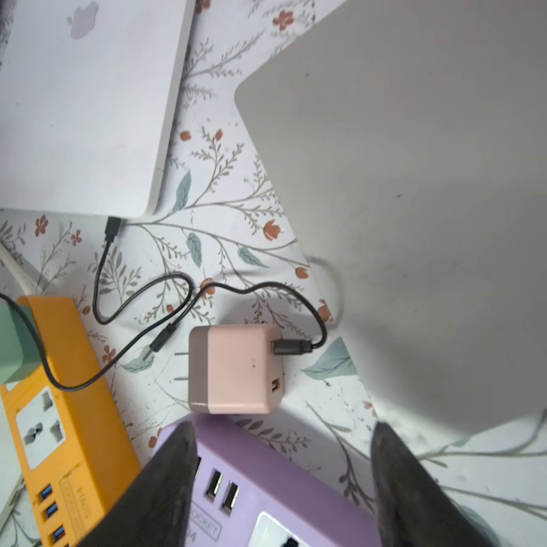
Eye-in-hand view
Input: Compute the x-y correction (end-effector frame, no approach) needed to point the gripper at the white laptop at (x=79, y=124). No need to be exact.
Output: 163 millimetres to the left, then 75 millimetres up.
Input: how much the gripper must go left-right, up-down and front-back for touching the orange power strip? No need to be exact.
Output: 115 millimetres to the left, then 79 millimetres down, then 45 millimetres forward.
Input: find the forward offset of the white laptop at (x=79, y=124) from the fingertips along the approach axis
No need to be exact.
Output: 197 millimetres.
